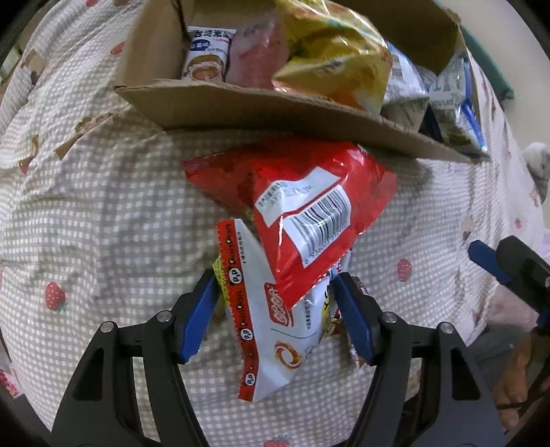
Is the camera more than 4.9 inches away from the point at [275, 236]?
a) Yes
b) No
Answer: b) No
If you stretched a string from the white-and-red packet at [268, 326] straight to the open cardboard box at [240, 107], how long would it be?
a) 4.1 inches
b) 2.2 inches
Answer: a) 4.1 inches
Give an estimate of the distance between the red bag at [309, 206] and the point at [237, 326].
a) 2.7 inches
b) 4.5 inches
c) 1.6 inches
d) 1.0 inches
Answer: a) 2.7 inches
